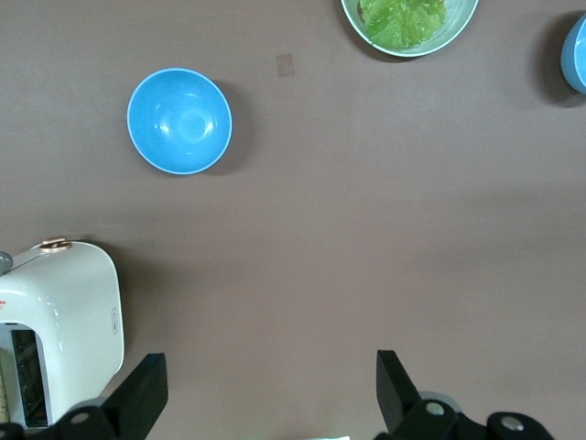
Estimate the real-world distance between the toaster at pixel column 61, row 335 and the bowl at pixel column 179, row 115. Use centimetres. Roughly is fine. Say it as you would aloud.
thirty-two centimetres
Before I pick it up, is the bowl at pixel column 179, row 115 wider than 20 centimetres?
no
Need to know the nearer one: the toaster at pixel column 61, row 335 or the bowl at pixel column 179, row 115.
the toaster
